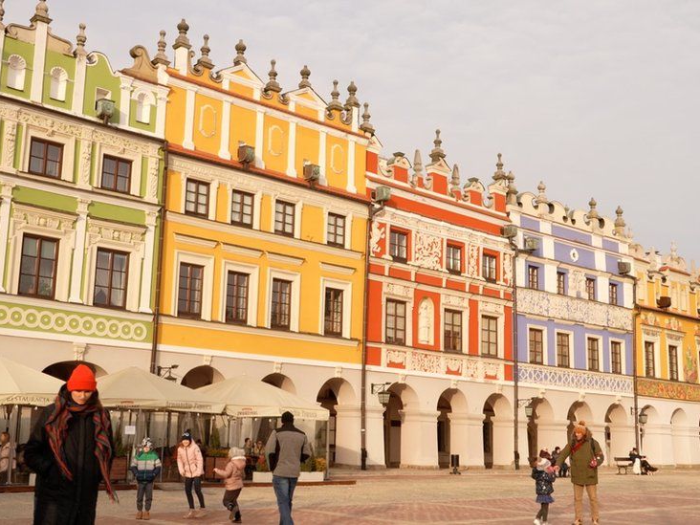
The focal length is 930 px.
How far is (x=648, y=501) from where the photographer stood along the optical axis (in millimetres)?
22190

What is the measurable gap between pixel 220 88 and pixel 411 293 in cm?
1049

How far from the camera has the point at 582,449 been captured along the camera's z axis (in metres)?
15.6

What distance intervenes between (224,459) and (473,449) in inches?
557

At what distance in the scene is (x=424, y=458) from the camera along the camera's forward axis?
3367 cm

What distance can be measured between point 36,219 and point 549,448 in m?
24.0

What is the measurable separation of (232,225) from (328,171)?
4.98 m

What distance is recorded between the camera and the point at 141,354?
1040 inches

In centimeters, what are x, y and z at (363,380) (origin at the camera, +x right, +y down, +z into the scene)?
(48, 408, 3218)

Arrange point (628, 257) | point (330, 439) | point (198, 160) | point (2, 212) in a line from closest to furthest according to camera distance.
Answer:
1. point (2, 212)
2. point (198, 160)
3. point (330, 439)
4. point (628, 257)

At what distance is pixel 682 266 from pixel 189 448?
3855 cm

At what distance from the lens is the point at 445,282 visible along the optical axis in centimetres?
3579

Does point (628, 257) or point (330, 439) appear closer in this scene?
point (330, 439)

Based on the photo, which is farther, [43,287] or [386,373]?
[386,373]

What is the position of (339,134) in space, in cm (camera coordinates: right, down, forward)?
(-36, -458, 3319)

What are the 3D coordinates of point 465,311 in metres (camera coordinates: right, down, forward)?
(4.51, 1.91, 36.47)

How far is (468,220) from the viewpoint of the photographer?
37.5m

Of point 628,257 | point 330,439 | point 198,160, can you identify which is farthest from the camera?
point 628,257

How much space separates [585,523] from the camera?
16.7 metres

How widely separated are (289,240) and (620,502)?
540 inches

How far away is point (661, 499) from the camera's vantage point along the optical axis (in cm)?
2297

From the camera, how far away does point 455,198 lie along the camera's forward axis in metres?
37.1

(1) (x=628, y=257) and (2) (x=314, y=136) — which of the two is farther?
(1) (x=628, y=257)
